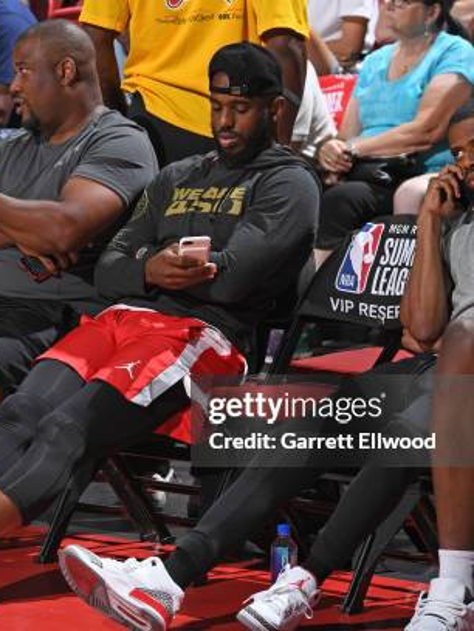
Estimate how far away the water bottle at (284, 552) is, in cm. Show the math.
Opposite edges: (277, 524), (276, 580)
Physical span ≈ 15.4 cm
Apparent span = √((277 - 276)² + (580 - 524)²) = 56 px
Focal length ≈ 3160 px
Distance = focal length × physical span / apparent span = 3160 × 15.4 / 56 = 869.0 cm
